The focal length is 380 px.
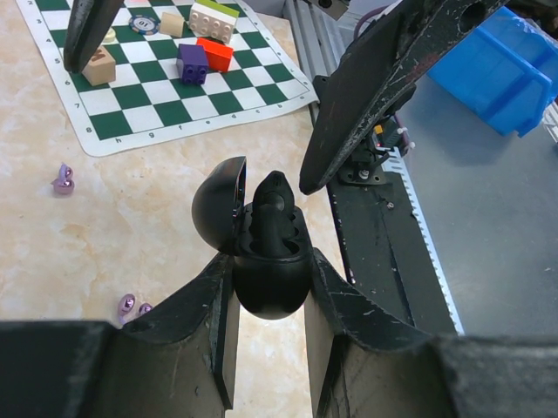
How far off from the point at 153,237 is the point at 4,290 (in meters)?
0.128

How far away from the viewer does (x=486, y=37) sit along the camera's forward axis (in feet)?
1.953

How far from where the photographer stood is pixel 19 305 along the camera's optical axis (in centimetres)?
30.1

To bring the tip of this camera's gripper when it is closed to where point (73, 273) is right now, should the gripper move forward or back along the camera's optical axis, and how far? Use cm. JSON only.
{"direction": "forward", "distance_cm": 17.8}

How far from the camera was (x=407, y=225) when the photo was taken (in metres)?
0.482

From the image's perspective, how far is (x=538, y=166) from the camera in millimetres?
659

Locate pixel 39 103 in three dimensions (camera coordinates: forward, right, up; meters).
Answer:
(0.404, -0.262, 0.116)

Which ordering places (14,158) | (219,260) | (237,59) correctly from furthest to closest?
(237,59)
(14,158)
(219,260)

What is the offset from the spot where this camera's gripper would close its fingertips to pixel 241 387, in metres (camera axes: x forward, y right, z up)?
(0.176, -0.029, -0.135)

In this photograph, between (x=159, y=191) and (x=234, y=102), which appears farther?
(x=234, y=102)

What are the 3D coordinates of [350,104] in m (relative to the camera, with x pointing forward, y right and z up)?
(0.138, 0.026, 0.038)

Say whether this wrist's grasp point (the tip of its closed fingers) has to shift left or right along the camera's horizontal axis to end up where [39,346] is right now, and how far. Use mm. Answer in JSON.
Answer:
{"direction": "left", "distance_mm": 18}

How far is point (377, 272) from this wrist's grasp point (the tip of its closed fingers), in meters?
0.312

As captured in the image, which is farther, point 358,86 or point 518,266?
point 518,266

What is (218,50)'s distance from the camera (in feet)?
1.669

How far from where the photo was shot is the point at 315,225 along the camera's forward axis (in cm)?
44.2

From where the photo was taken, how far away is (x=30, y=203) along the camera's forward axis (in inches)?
13.61

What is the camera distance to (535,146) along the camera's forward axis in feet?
2.268

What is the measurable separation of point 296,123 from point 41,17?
35.4cm

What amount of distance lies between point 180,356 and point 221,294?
48 mm

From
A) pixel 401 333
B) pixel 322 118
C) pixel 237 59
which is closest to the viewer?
pixel 401 333

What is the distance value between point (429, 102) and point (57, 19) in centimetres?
57.7

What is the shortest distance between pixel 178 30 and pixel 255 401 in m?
0.482

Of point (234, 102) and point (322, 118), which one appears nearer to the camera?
point (322, 118)

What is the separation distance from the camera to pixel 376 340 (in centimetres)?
7.0

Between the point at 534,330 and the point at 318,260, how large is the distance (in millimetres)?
465

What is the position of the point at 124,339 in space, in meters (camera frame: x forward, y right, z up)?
(0.041, -0.017, -0.014)
